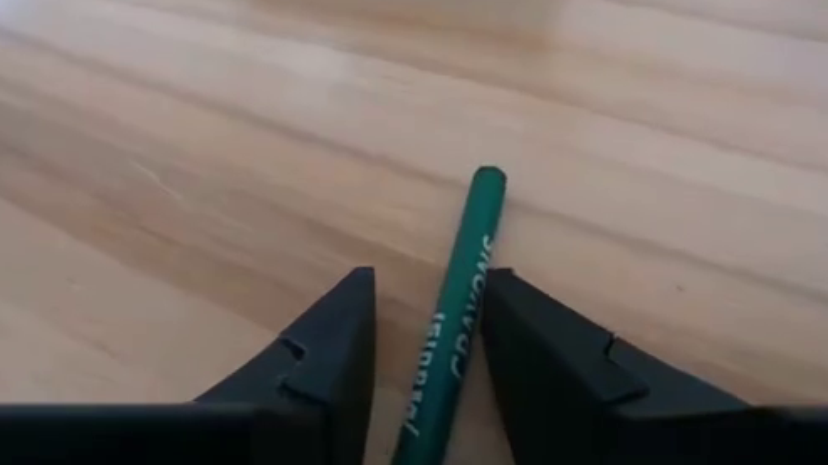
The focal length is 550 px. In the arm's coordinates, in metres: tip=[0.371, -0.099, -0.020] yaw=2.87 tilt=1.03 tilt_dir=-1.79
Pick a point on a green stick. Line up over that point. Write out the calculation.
Green stick: at (445, 353)
Where the gripper would land: (436, 291)
Offset right in the image: about 0.001 m
Offset up in the image: about -0.017 m
Image right, in the arm's axes = (cos(yaw), sin(yaw)) = (cos(2.87), sin(2.87)) = (-0.963, 0.268)
Image up, in the arm's axes = (-sin(yaw), cos(yaw)) = (-0.268, -0.963)
Move = offset right * image right + offset up * image up = 0.001 * (-0.963, 0.268) + (-0.017) * (-0.268, -0.963) = (0.004, 0.017) m
Target = tip + move = (0.371, -0.099) + (0.004, 0.017) = (0.375, -0.082) m
Distance to move = sqrt(0.004^2 + 0.017^2) = 0.017 m
Lined up before moving (within 0.02 m)? 0.017 < 0.02, so yes
